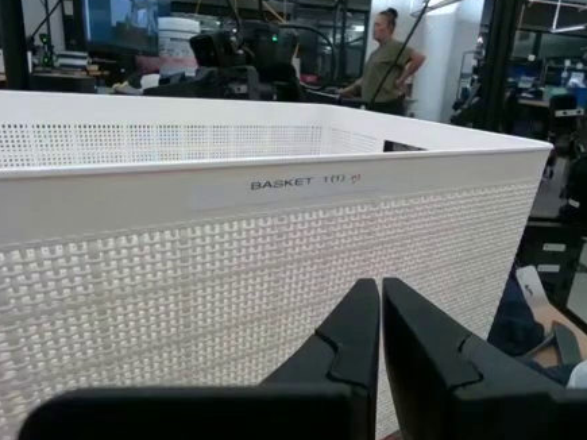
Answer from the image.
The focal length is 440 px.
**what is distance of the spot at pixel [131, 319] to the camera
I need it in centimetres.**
About 17.1 cm.

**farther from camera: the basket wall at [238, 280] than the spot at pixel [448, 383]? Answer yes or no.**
Yes.

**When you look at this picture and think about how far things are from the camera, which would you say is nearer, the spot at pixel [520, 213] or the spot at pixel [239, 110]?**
The spot at pixel [520, 213].

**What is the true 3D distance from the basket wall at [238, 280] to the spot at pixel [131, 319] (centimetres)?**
About 4.3 cm.

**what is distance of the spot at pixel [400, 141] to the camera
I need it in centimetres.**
About 43.0 cm.

